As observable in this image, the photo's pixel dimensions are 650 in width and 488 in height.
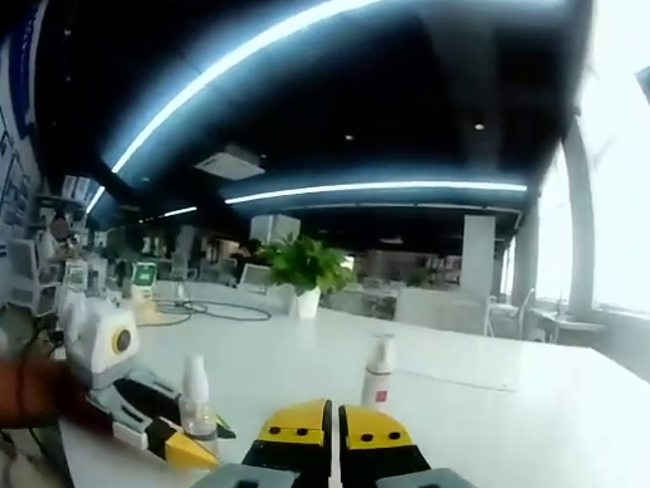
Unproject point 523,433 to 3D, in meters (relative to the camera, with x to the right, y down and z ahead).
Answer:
(0.263, 0.243, 0.210)

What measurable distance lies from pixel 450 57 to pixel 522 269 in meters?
3.832

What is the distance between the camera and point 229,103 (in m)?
2.598

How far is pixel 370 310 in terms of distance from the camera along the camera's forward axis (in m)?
3.598

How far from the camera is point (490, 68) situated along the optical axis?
156.2cm

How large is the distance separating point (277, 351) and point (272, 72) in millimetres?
2498

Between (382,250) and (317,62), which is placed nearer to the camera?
(317,62)

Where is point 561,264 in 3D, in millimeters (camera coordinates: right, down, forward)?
(2598, 137, 2086)

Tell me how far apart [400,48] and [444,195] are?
3062mm

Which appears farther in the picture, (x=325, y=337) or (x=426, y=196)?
(x=426, y=196)

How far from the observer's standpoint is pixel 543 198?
9.627ft

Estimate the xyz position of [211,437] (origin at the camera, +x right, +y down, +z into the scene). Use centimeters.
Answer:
(-9.8, 15.6, 16.4)

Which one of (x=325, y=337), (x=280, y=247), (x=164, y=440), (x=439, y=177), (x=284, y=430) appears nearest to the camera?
(x=284, y=430)

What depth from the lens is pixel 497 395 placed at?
1.134 ft

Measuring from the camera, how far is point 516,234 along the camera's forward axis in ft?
14.342

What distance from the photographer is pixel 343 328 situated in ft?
2.945

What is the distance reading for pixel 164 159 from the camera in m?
3.675

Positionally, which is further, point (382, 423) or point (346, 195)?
point (346, 195)

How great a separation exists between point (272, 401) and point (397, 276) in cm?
483.4

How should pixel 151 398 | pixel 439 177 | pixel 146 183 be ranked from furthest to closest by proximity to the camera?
pixel 146 183
pixel 439 177
pixel 151 398

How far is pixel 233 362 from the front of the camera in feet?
1.453

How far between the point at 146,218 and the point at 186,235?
1.083 m

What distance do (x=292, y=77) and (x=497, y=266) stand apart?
4855mm
